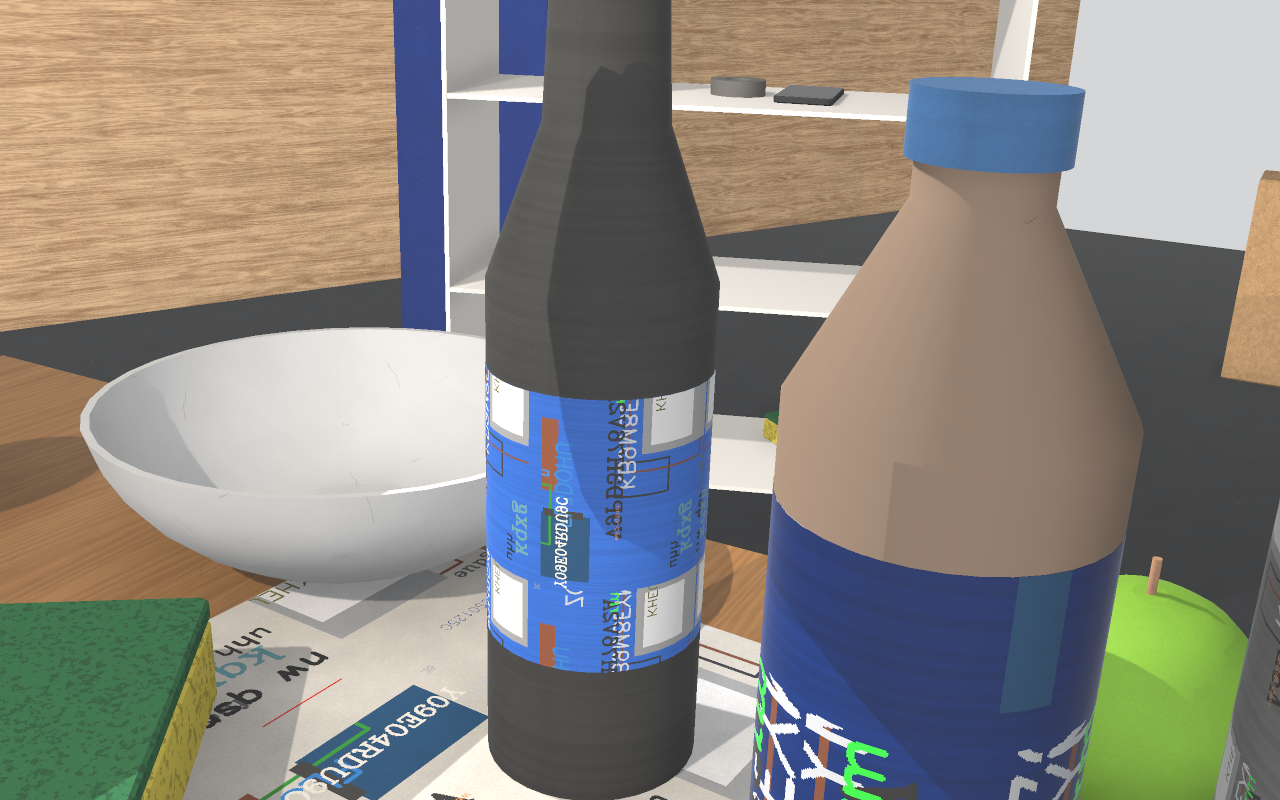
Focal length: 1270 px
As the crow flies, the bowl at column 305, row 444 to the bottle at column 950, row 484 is 37.9 cm.
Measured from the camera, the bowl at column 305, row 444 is 53.9 cm away.
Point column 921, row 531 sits 21.8 cm from the camera.
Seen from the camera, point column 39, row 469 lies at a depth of 54.1 cm.
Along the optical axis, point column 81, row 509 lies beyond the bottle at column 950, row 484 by 29.1 cm.
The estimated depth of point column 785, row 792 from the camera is 25.3 cm.
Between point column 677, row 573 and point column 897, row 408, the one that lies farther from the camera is point column 677, row 573.
